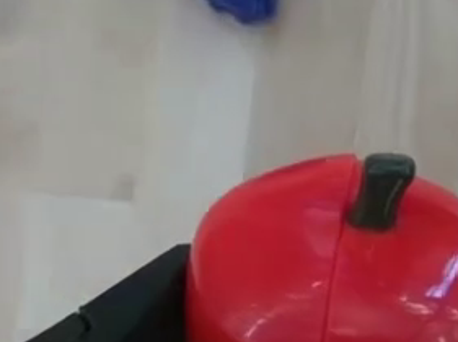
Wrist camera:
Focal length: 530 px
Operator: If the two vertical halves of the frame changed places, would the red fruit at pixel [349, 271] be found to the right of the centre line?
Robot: no
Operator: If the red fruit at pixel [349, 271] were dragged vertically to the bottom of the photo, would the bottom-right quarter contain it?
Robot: yes
